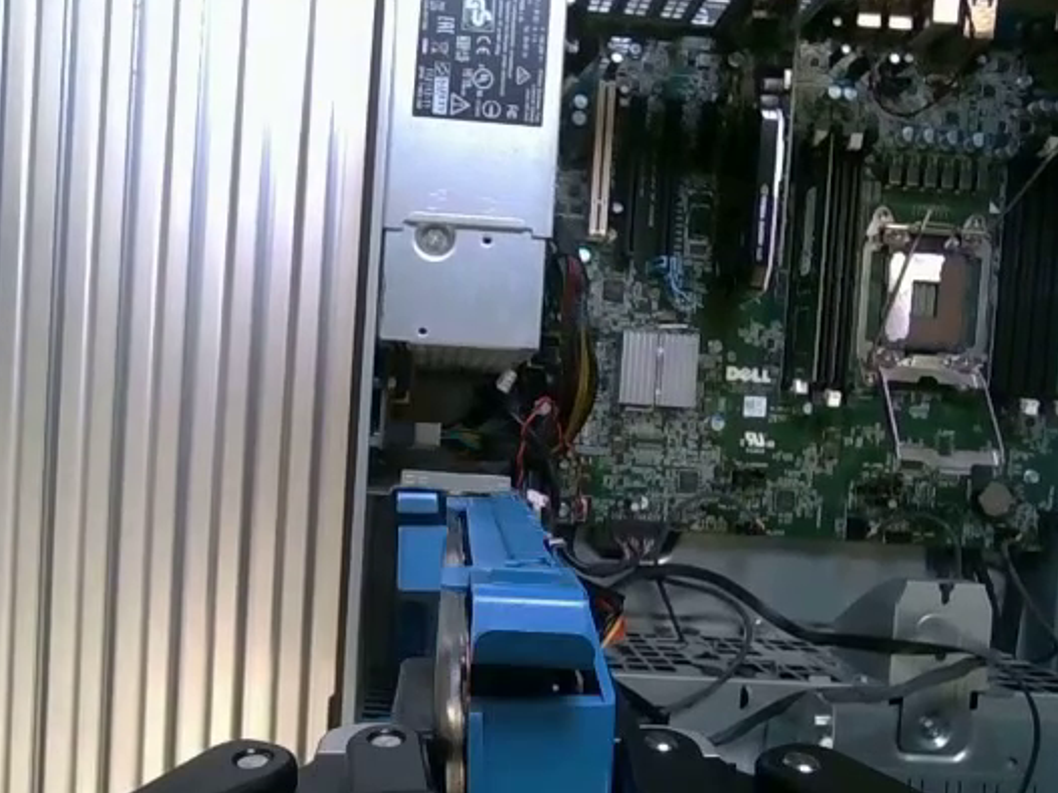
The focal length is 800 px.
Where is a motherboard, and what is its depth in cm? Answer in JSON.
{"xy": [829, 319], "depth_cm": 45.5}
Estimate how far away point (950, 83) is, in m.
0.452
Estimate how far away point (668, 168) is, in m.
0.453
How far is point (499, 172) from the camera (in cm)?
30.7
